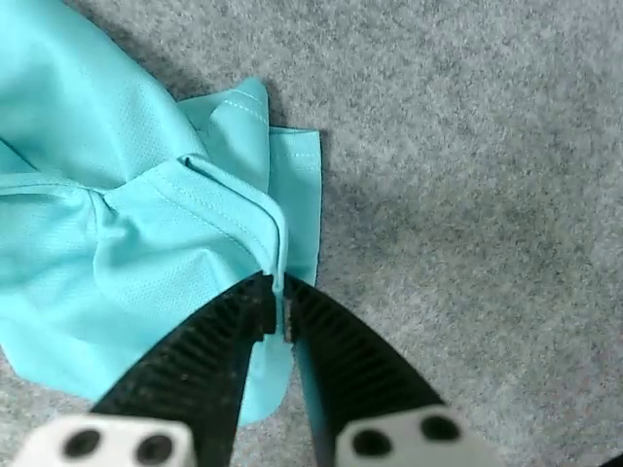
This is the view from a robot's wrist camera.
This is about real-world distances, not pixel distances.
> Give me the direct distance from the spot at column 382, row 429 to the spot at column 27, row 363. Reply in plain English.
The estimated distance from the spot at column 27, row 363 to the spot at column 382, row 429 is 6.9 inches.
> What distance separates the spot at column 338, row 391 from the camera? Reply in plain English.
The camera is separated from the spot at column 338, row 391 by 3.6 inches.
> What distance separates the spot at column 528, row 258 from the camera? Reply in plain English.
From where the picture was taken, the spot at column 528, row 258 is about 9.6 inches away.
> What's the depth of the spot at column 27, row 363 in this frame? Reply in plain English.
The estimated depth of the spot at column 27, row 363 from the camera is 7.4 inches.
